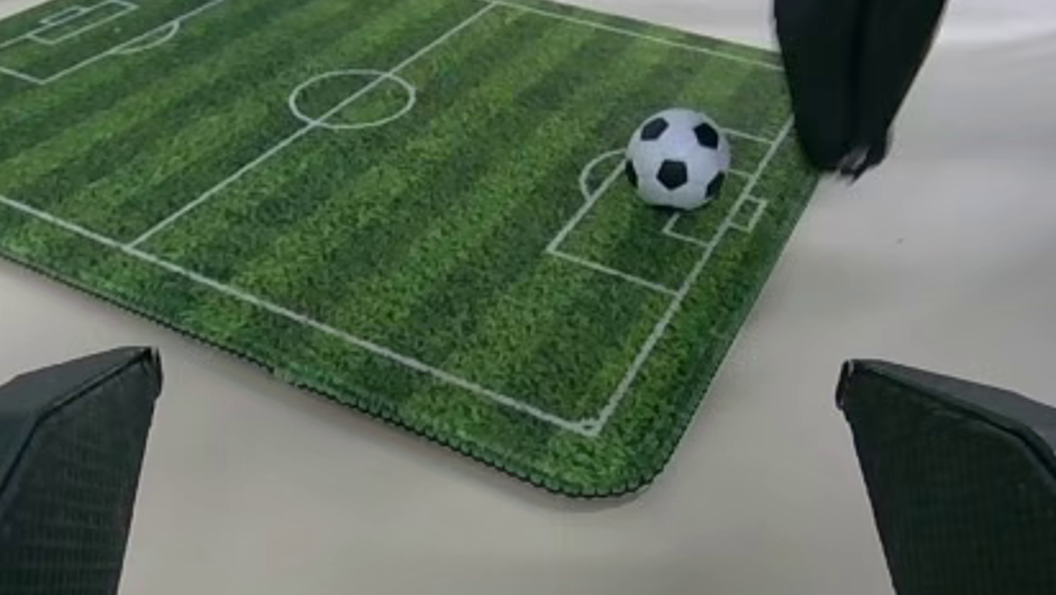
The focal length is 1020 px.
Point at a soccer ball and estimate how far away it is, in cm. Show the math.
Pixel: (677, 162)
Endpoints: (626, 159), (729, 159)
Span in the image = 729 − 626 = 103 px
Actual span ≈ 2.2 cm
Distance = focal length × actual span ÷ span in the image = 1020 × 2.2 ÷ 103 = 21.8 cm
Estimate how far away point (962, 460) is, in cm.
8.1
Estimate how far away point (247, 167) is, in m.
0.238
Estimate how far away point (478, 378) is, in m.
0.181
